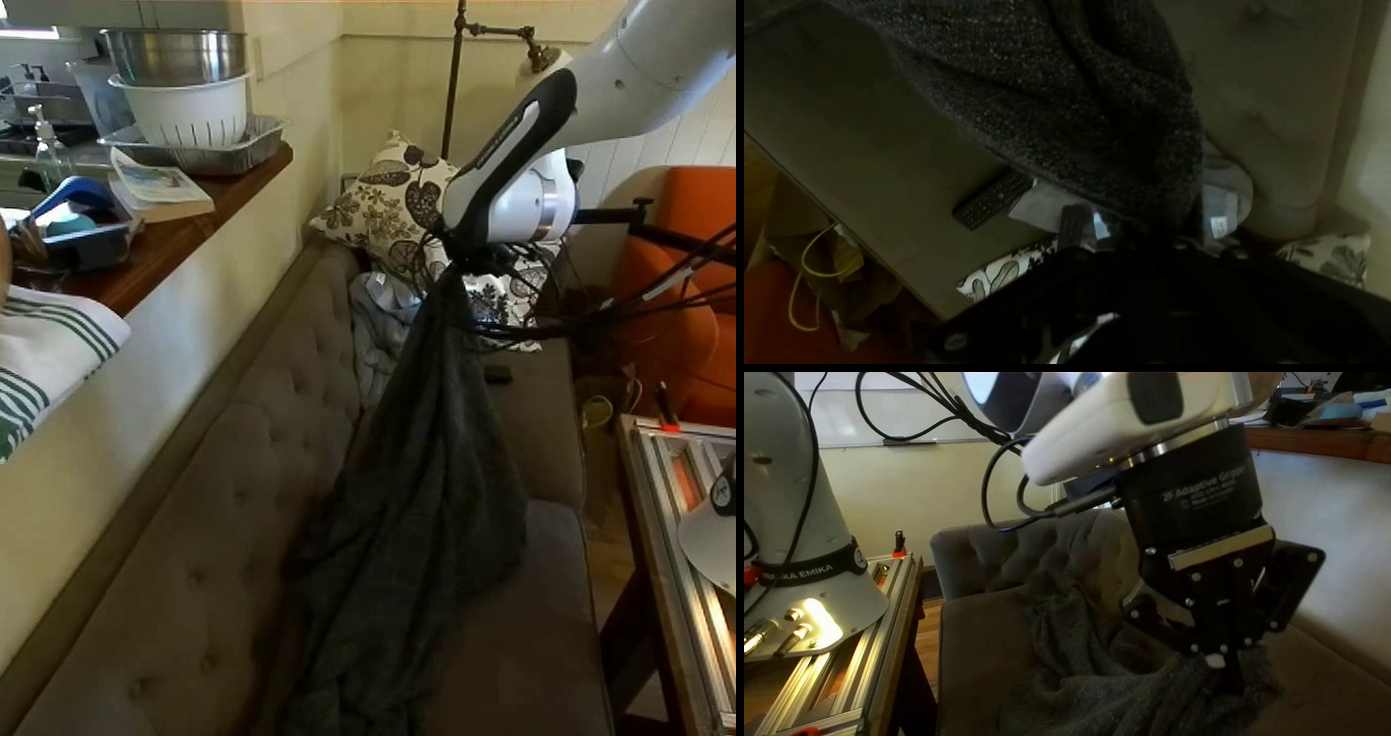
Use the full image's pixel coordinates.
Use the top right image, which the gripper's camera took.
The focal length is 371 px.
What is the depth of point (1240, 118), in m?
0.580
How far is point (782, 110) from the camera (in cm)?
51.7
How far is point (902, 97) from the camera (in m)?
0.554
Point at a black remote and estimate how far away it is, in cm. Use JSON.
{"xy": [991, 200], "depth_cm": 65.6}
